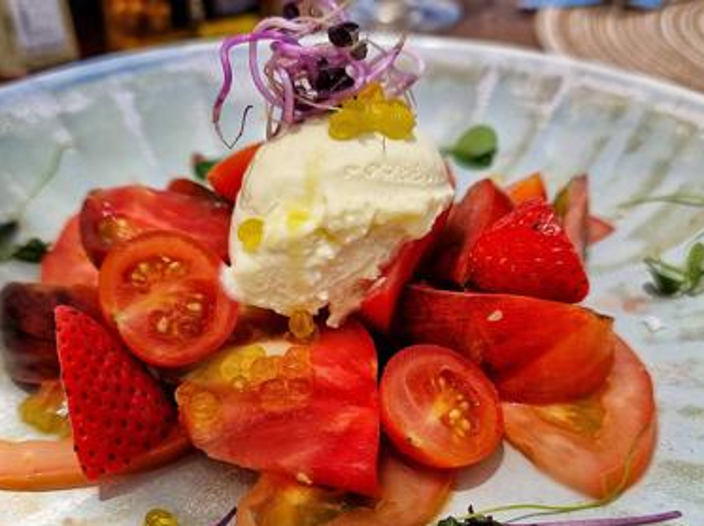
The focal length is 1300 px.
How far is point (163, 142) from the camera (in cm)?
35.8
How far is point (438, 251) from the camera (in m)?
0.291
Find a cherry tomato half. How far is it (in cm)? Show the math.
Location: (167, 298)
Endpoints: (117, 246), (214, 349)
Size in pixels = √((214 - 117)² + (349 - 246)²) = 141 px
Physical size ≈ 3.0 cm
Depth = focal length · physical size / size in pixels = 1300 · 3.0 / 141 = 27.7 cm
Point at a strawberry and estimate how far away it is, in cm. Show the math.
Location: (108, 396)
Endpoints: (68, 306), (133, 459)
Size in pixels = √((133 - 68)² + (459 - 306)²) = 166 px
Physical size ≈ 3.3 cm
Depth = focal length · physical size / size in pixels = 1300 · 3.3 / 166 = 25.8 cm
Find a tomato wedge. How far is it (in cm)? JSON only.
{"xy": [25, 460], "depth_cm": 26.4}
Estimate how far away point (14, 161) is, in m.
0.338
